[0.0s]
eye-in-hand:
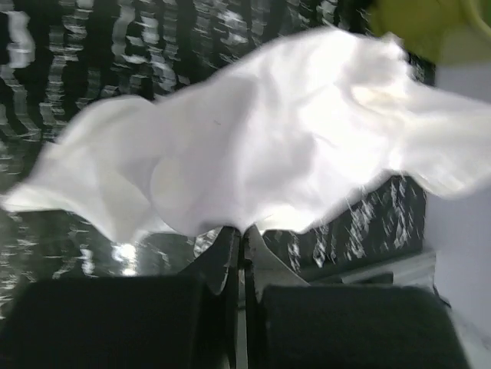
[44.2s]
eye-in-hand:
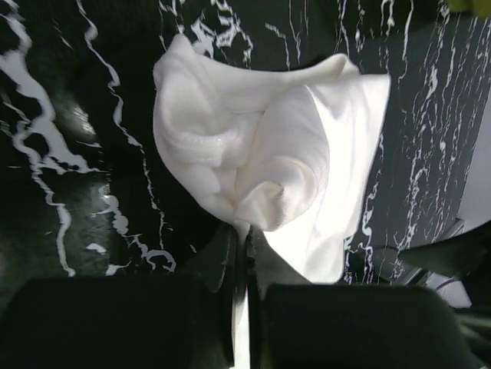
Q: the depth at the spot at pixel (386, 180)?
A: approximately 400 millimetres
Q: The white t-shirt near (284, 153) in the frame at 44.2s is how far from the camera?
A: approximately 154 millimetres
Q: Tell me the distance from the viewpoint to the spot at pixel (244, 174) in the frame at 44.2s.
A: approximately 153 millimetres
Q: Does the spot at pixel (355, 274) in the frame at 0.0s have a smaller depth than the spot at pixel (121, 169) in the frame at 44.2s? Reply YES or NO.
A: NO
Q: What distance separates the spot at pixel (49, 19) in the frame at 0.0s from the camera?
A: approximately 288 millimetres
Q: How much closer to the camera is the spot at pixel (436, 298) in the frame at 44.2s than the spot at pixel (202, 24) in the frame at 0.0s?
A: 337 millimetres
